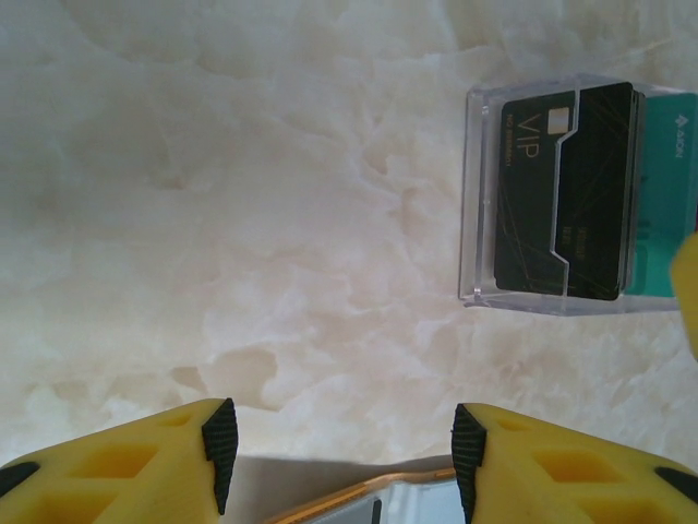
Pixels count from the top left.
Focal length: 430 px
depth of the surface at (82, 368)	142 millimetres.
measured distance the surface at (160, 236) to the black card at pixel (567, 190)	169 millimetres.
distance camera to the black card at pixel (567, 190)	188 millimetres.
